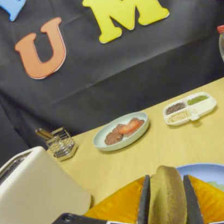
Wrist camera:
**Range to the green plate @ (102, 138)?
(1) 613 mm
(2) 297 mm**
(1)

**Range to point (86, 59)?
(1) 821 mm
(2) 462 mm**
(1)

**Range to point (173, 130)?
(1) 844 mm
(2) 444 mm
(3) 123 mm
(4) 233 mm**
(2)

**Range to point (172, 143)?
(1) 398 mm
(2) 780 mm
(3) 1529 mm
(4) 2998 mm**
(1)

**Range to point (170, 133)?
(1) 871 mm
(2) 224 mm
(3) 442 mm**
(3)

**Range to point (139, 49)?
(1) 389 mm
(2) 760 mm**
(2)

